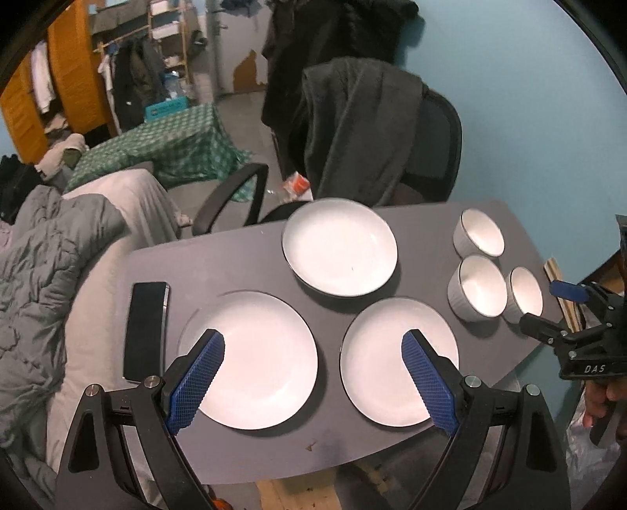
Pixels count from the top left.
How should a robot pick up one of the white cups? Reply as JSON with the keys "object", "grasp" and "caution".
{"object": "white cup", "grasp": "pinch the rim or hold the sides gently", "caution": "avoid knocking the neighbouring cups"}
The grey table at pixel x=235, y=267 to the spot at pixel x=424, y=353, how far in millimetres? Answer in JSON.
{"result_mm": 270}
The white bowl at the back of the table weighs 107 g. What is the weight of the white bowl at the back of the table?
107 g
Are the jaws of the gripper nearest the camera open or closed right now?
Open
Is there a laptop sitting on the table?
No, there is no laptop on the table.
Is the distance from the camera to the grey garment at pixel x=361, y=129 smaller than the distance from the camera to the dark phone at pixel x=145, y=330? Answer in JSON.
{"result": false}
